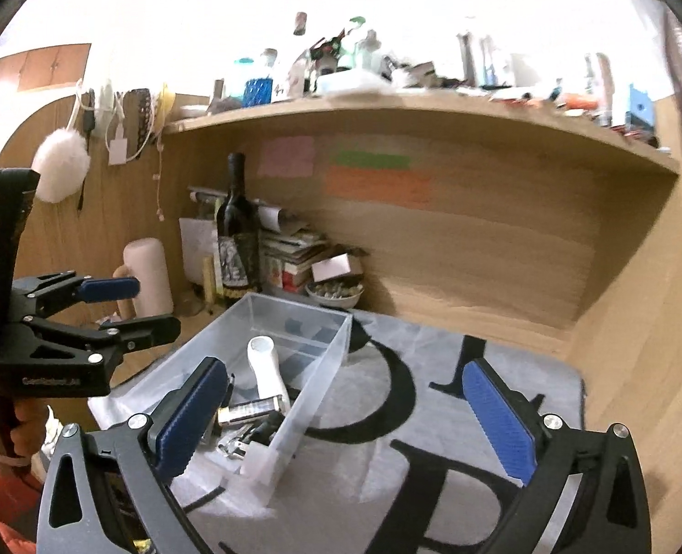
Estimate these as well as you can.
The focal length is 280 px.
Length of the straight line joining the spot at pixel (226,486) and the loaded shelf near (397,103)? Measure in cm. Around 40.8 centimeters
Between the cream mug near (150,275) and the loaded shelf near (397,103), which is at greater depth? The cream mug
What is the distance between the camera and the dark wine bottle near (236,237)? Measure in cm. Around 43.1 centimeters
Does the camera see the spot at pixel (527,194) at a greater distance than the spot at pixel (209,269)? No
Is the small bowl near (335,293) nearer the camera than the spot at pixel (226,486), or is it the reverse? The spot at pixel (226,486)
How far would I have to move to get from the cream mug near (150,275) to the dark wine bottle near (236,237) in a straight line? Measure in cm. Around 17.9 centimeters
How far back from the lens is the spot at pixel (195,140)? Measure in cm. Around 49.4 centimeters
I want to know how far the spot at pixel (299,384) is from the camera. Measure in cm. Around 34.9 centimeters
